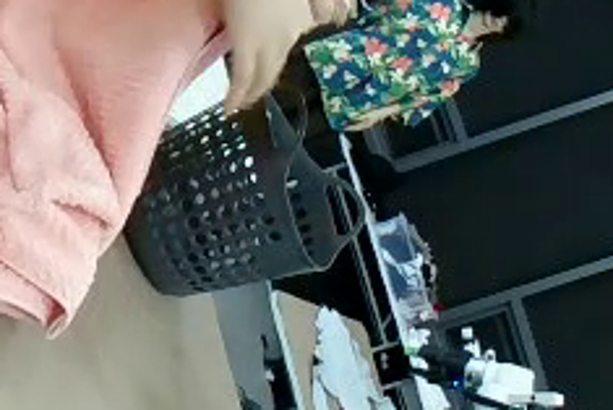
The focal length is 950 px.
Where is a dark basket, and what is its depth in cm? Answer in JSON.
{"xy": [236, 210], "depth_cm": 104.3}
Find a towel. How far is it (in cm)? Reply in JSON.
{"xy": [74, 58], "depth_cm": 83.6}
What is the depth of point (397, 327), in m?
4.348
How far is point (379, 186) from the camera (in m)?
4.901
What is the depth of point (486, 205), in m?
4.697
